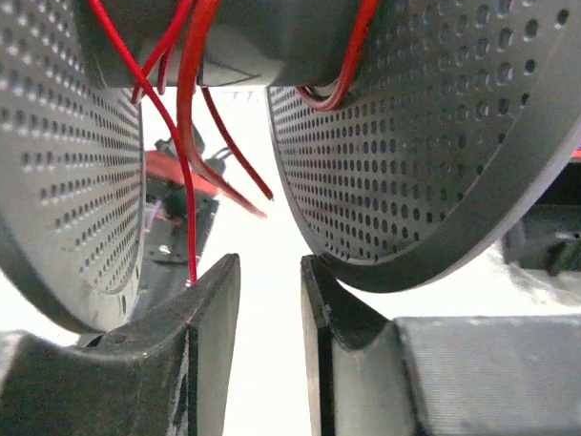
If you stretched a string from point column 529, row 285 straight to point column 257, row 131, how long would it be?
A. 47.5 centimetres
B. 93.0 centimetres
A.
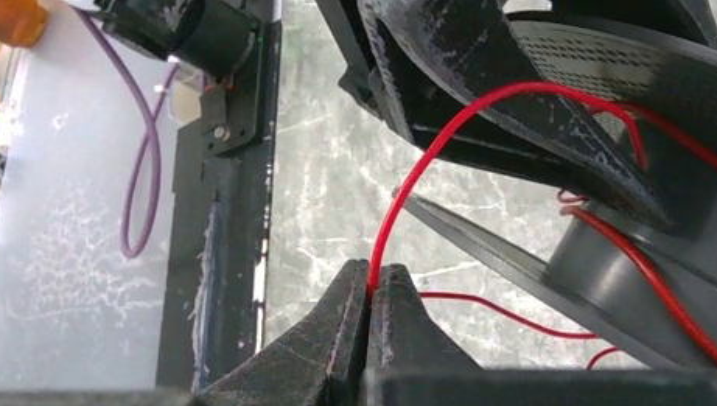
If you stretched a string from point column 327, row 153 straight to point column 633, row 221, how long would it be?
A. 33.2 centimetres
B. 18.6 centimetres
A.
